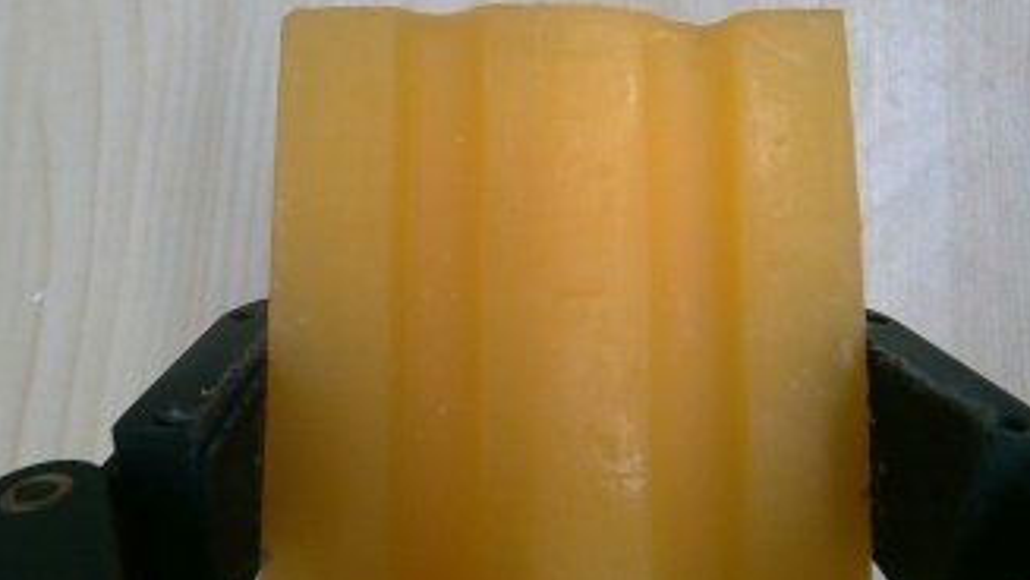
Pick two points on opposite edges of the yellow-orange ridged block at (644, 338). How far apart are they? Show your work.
Real span ≈ 6.6 cm
Edge pixels: (269, 338), (861, 338)
Apparent span = 861 - 269 = 592 px
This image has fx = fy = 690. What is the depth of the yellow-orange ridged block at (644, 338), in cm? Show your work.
Depth = focal length · real span / apparent span = 690 · 6.6 / 592 = 7.7 cm
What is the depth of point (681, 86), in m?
0.076
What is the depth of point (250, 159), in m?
0.206
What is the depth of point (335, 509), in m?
0.074
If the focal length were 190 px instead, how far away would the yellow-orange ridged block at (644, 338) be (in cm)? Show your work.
Depth = focal length · real span / apparent span = 190 · 6.6 / 592 = 2.1 cm
